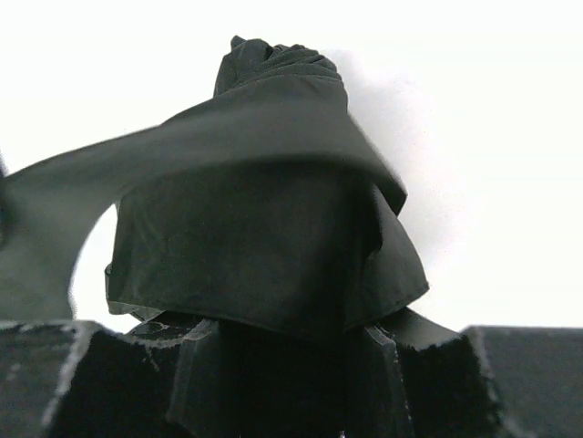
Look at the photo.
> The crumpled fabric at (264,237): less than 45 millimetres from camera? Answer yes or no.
no
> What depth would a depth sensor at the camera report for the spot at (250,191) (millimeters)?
approximately 103 millimetres
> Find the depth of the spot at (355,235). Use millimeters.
approximately 101 millimetres
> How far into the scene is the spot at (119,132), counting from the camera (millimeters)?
approximately 194 millimetres
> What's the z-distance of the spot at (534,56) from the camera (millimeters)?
approximately 179 millimetres
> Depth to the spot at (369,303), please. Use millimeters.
approximately 88 millimetres
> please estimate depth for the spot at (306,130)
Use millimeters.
approximately 114 millimetres
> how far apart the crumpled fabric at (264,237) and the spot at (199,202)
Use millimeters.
approximately 22 millimetres
